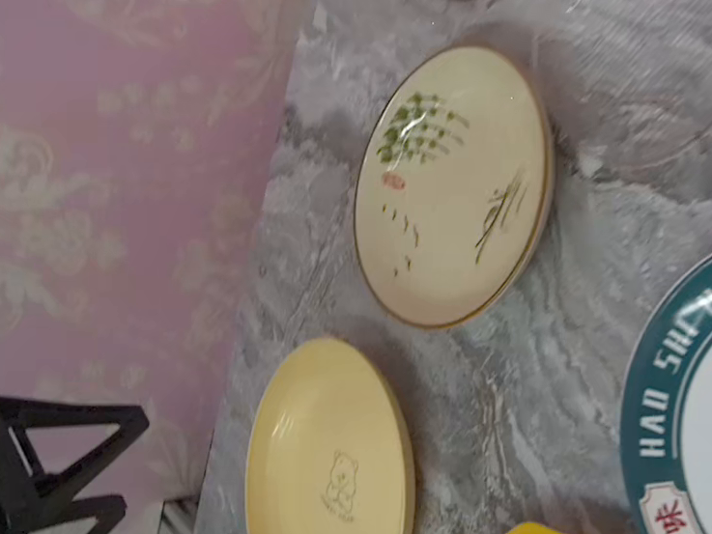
**Question:** In this picture, how far from the camera is the surface at 552,95, in metres?
**Answer:** 0.396 m.

**Question:** Between the surface at 376,230 and the surface at 572,6, how far is it, in metres?
**Answer:** 0.199 m.

**Question:** Less than 0.9 m between the lens and the surface at 5,14? True or false?
**Answer:** True.

**Question:** Say how far the surface at 5,14 is from the surface at 341,293. Give it in metres.
**Answer:** 0.366 m.

**Question:** How far away from the viewer does the surface at 167,285 sit, in metres?
**Answer:** 0.717 m.

**Question:** how far is the surface at 552,95 from the surface at 167,285 in real life
Give it in metres.
**Answer:** 0.466 m.

**Question:** Give the range difference of the surface at 174,402 relative to the surface at 376,230. Give it in metres.
**Answer:** 0.258 m.

